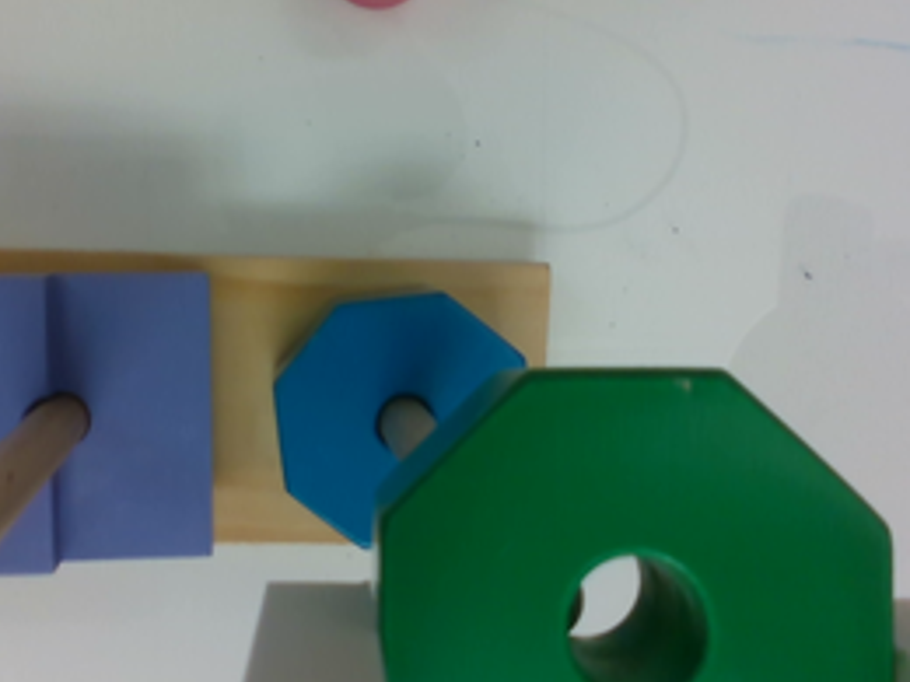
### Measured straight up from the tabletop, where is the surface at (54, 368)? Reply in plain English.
Its height is 2.2 inches.

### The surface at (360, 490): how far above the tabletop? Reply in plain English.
Its height is 2.0 inches.

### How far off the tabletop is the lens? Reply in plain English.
It's 13.1 inches up.

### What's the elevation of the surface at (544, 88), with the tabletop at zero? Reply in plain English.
Its height is 0.0 inches.

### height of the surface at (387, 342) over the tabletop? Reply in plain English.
Its height is 2.0 inches.

